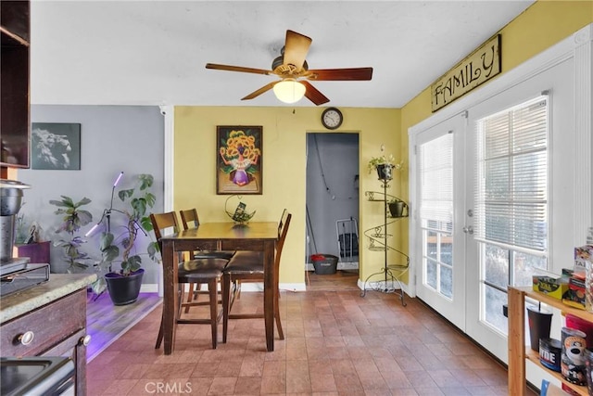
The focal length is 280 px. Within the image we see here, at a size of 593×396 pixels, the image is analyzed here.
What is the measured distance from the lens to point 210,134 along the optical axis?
356 cm

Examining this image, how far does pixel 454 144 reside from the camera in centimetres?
251

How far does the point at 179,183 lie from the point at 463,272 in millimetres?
3217

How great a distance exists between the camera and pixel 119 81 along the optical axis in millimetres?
2830

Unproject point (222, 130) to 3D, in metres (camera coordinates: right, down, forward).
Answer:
(-0.93, -0.85, 3.55)

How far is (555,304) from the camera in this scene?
1229mm

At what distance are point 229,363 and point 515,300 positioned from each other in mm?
1839

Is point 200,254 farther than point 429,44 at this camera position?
Yes

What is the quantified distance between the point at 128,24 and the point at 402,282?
3717 millimetres

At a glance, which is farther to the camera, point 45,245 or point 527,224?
point 45,245

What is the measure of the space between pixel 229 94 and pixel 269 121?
608 mm

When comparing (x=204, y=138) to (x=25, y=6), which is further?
(x=204, y=138)

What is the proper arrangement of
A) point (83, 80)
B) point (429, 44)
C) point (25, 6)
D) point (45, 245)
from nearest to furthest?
point (25, 6)
point (429, 44)
point (83, 80)
point (45, 245)

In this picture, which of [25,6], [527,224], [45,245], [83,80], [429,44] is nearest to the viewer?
[25,6]

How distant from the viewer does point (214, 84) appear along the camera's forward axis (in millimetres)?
2918

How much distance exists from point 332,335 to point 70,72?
337cm

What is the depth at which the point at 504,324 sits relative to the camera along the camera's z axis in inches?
78.1

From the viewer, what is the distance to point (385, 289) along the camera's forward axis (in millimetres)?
3510

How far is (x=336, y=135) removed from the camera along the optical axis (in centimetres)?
473

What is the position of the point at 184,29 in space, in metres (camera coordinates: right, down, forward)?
(-0.78, -1.19, 1.98)

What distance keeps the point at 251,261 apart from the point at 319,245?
96.4 inches

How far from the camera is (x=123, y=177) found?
352 centimetres

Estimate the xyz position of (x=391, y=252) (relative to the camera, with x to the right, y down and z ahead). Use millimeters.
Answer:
(1222, 703, 3625)
